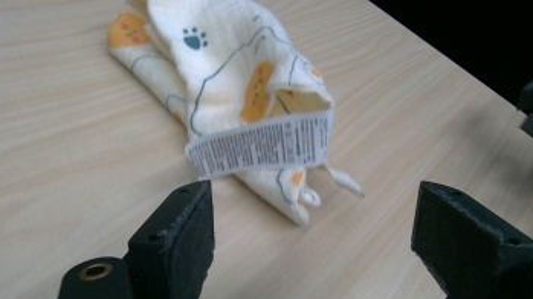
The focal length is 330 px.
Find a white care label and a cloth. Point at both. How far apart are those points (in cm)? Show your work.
White care label: pixel (281, 142), depth ≈ 17.0 cm
Cloth: pixel (208, 51), depth ≈ 19.8 cm
Offset across the image ≈ 7.3 cm
Depth offset = 19.8 - 17.0 = 2.8 cm
Total distance = sqrt(offset across the image^2 + depth offset^2) = sqrt(7.3^2 + 2.8^2) = 7.8 cm
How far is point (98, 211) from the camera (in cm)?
15.8
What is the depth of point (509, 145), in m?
0.318
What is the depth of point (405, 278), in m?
0.190
